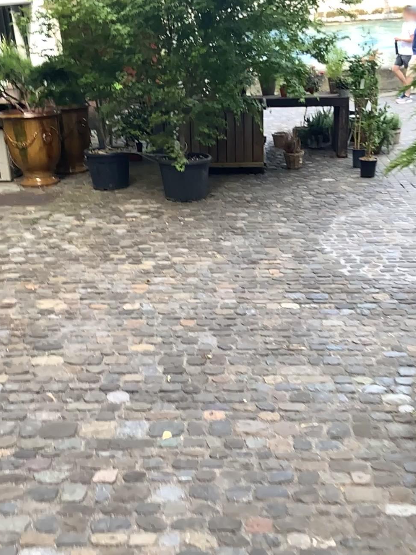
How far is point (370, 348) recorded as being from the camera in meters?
3.45

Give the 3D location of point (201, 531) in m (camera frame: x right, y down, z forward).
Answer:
(-0.02, 0.83, 2.22)

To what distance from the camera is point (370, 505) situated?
2.33m

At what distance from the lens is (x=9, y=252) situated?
5003mm

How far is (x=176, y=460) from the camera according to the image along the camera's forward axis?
2.59m

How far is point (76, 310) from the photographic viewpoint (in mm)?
3976

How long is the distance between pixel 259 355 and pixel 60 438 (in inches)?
43.3

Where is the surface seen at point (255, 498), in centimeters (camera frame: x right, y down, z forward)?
(17, 78, 237)

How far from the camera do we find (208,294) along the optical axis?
417 cm

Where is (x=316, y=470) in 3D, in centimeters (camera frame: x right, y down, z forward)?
(41, 72, 252)

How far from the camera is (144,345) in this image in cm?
353

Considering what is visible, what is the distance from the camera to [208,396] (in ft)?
9.97

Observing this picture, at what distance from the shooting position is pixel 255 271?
14.9ft
